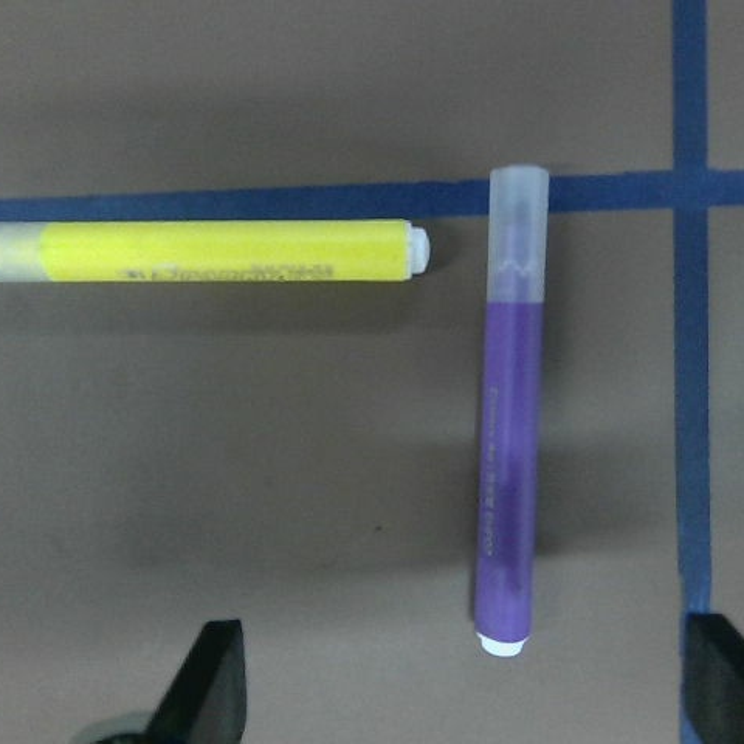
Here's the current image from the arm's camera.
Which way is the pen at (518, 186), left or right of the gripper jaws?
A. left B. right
B

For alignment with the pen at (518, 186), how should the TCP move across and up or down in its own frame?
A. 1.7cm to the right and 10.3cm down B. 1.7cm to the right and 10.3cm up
B

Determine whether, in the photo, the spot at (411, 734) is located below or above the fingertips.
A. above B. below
B

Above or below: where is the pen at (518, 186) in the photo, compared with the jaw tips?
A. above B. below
A

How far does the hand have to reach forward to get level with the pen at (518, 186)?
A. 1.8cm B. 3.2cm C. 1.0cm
B

